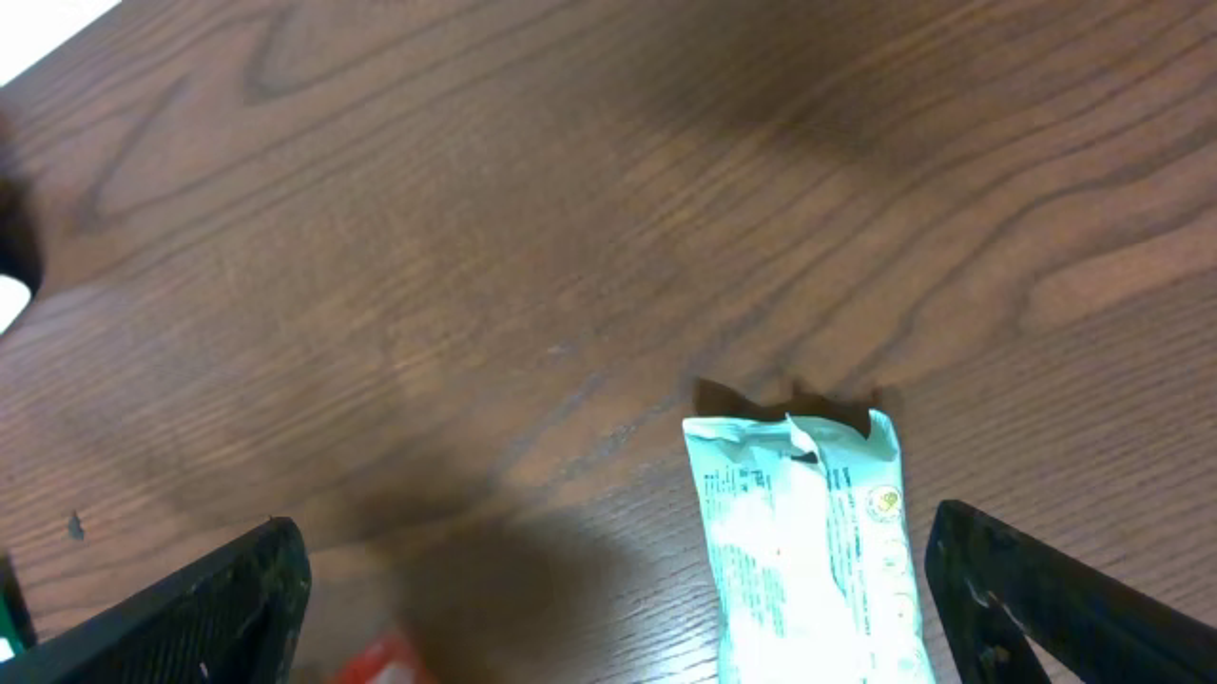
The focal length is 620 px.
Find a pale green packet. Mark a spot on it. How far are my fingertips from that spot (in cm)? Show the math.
Where the fingertips would meet: pixel (601, 565), depth ≈ 9.5 cm
Pale green packet: pixel (801, 485), depth ≈ 21.9 cm
Ahead = object depth − fingertip depth = 21.9 − 9.5 = 12.4 cm
Right of the fingertips ≈ 7.1 cm
Down from the fingertips ≈ 1.7 cm
Distance = √(ahead² + right² + down²) = √(12.4² + 7.1² + 1.7²) = 14.4 cm
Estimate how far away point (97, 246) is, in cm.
34.6
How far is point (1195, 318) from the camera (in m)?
0.211
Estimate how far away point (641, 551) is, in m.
0.259
